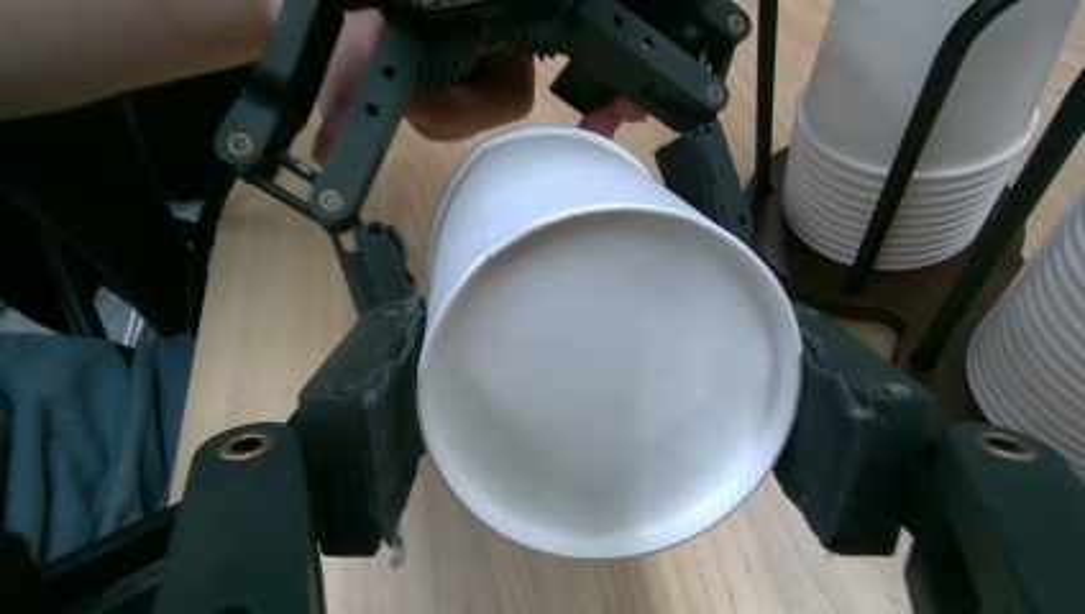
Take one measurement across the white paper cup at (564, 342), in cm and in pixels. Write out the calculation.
Real span: about 5.2 cm
Edges: (428, 330), (800, 363)
Apparent span = sqrt((800 - 428)^2 + (363 - 330)^2) = 373 px
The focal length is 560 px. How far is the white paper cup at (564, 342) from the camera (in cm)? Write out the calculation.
Depth = focal length * real span / apparent span = 560 * 5.2 / 373 = 7.8 cm
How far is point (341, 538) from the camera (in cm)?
7.1
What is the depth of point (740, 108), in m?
0.315
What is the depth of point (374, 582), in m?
0.203
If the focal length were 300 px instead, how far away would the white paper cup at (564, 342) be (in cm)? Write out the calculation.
Depth = focal length * real span / apparent span = 300 * 5.2 / 373 = 4.2 cm
